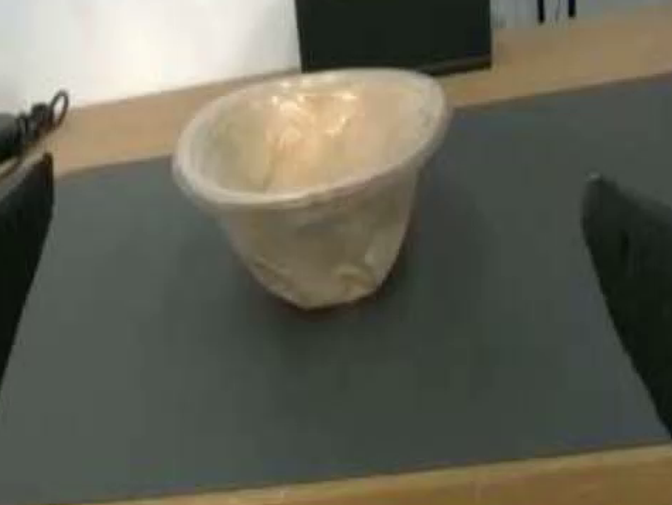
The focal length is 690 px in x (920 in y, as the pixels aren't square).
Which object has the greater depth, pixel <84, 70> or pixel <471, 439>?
pixel <84, 70>
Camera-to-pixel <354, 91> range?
0.46 metres
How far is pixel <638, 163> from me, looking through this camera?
0.47 metres
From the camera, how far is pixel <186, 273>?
0.44 metres
